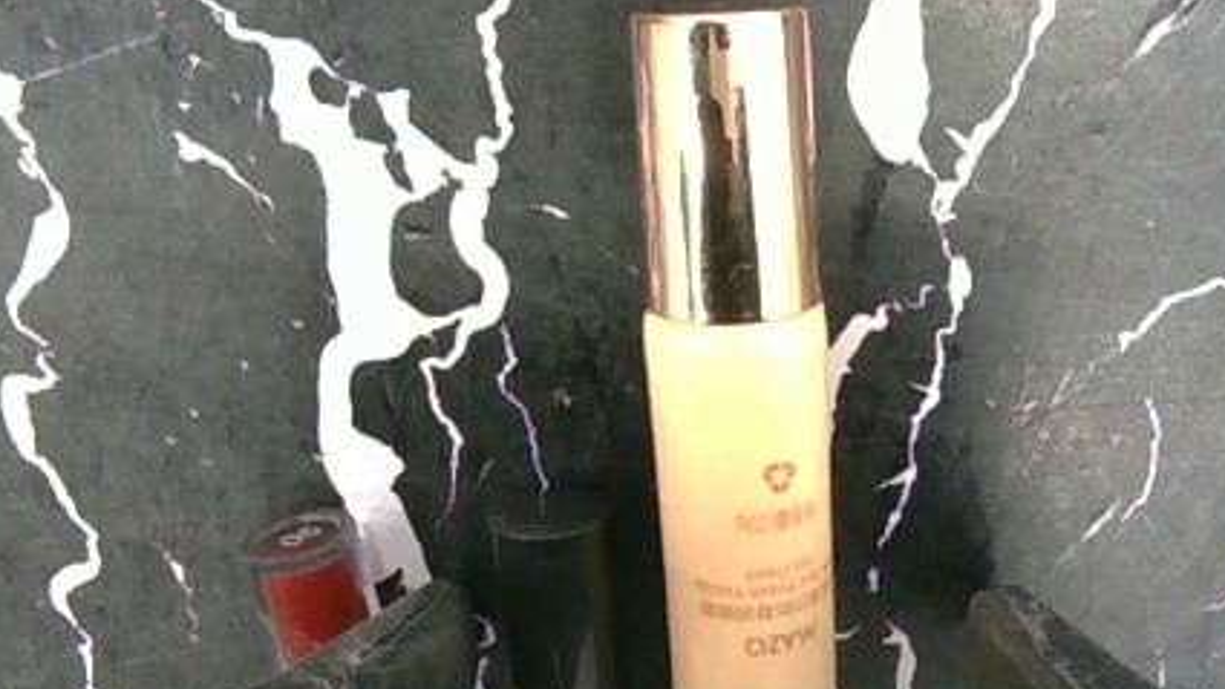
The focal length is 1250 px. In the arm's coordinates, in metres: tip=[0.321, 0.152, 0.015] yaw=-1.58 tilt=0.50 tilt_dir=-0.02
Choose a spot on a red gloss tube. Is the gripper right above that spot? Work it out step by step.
Red gloss tube: at (551, 537)
Where the gripper would land: (714, 610)
Offset right in the picture ≈ -0.018 m
Offset up in the picture ≈ 0.012 m
Picture right, in the arm's axes = (cos(yaw), sin(yaw)) = (cos(-1.58), sin(-1.58)) = (-0.009, -1.000)
Picture up, in the arm's axes = (-sin(yaw), cos(yaw)) = (1.000, -0.009)
Move = offset right × picture right + offset up × picture up = -0.018 × (-0.009, -1.000) + 0.012 × (1.000, -0.009) = (0.012, 0.018) m
New position = tip + move = (0.321, 0.152) + (0.012, 0.018) = (0.333, 0.170) m
Distance to move = √(0.012² + 0.018²) = 0.022 m
Lined up (within 0.02 m)? 0.022 ≥ 0.02, so no
